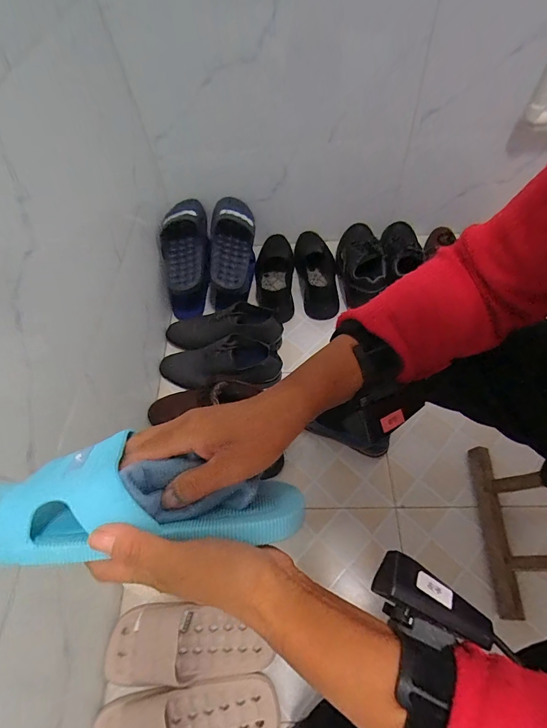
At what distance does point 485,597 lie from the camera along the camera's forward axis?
0.62 m

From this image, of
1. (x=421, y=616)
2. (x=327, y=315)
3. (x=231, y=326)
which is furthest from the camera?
(x=327, y=315)

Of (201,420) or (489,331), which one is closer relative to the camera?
(201,420)

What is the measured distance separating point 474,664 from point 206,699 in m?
0.55

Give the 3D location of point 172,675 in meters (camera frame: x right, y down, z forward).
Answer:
(-0.151, 0.466, 0.555)

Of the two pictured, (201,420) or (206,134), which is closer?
(201,420)

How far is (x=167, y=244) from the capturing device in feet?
2.94

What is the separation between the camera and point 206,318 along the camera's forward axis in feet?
3.10

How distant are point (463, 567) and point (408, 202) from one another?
871mm

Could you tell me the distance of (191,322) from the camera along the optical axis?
0.95 metres

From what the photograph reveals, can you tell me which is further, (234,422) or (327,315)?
(327,315)

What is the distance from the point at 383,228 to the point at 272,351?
21.26 inches

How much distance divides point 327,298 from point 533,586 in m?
0.71

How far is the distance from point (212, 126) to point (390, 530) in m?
0.95

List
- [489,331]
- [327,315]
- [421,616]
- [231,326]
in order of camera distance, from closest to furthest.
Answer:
[421,616], [489,331], [231,326], [327,315]

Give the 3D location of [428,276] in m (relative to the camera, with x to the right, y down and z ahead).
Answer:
(0.135, -0.077, 0.324)

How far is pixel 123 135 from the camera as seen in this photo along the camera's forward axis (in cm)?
84.8

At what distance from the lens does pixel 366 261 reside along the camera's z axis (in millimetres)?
919

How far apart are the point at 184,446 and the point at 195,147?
0.86 m

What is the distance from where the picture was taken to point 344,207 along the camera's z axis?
1.03m

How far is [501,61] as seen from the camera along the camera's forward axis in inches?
30.56

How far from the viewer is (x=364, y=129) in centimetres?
88.8

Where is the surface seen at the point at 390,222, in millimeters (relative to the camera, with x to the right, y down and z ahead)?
(330, -397, 1046)
